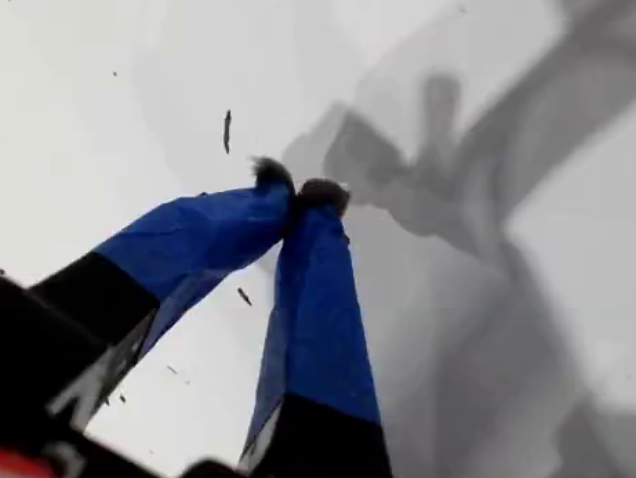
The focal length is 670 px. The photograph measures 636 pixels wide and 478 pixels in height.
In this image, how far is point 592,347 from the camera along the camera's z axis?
0.157 metres

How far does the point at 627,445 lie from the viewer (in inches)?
6.22

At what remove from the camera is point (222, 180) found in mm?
206

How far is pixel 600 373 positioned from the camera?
0.157 m

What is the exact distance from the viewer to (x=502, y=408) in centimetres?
17.4

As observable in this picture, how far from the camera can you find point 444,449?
188 mm

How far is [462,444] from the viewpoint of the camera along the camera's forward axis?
7.24 inches

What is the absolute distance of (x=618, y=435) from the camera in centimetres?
15.9
